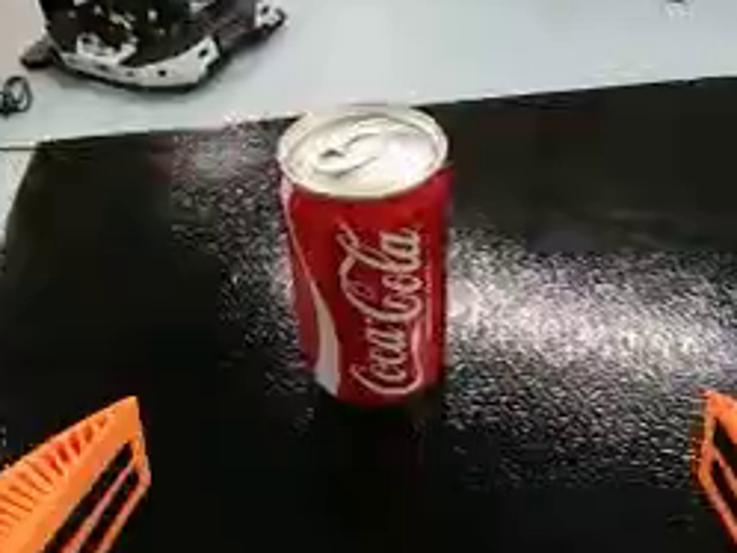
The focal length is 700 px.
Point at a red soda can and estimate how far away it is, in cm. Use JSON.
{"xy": [380, 297], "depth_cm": 23.7}
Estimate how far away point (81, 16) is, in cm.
213.2
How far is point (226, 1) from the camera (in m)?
2.214
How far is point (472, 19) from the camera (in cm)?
242.3
